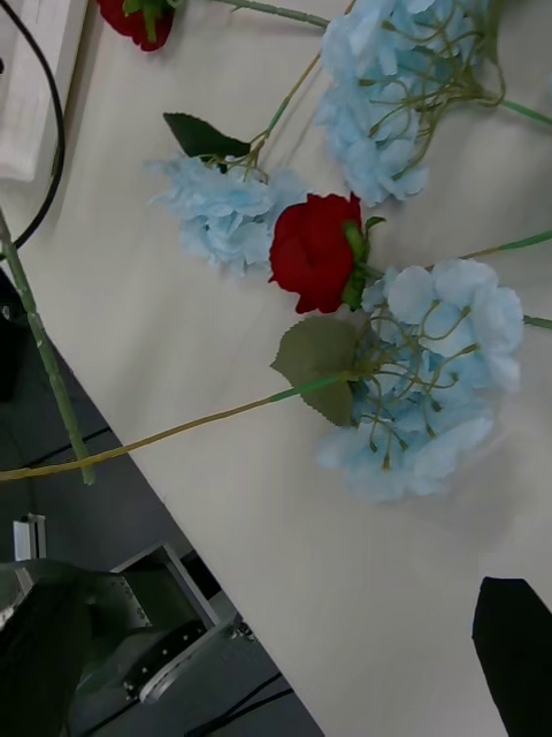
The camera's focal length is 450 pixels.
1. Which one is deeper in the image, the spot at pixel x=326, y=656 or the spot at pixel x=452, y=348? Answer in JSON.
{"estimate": "spot at pixel x=326, y=656"}
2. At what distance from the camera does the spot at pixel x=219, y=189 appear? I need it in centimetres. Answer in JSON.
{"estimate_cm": 34.3}
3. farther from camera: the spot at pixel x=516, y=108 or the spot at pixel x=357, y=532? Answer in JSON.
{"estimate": "spot at pixel x=357, y=532"}
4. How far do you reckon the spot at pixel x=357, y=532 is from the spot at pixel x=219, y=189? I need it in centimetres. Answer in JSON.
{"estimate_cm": 28.6}
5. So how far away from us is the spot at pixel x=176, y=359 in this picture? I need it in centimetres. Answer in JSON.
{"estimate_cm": 49.4}
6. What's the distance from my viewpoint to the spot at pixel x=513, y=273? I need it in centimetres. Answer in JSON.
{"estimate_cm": 28.5}
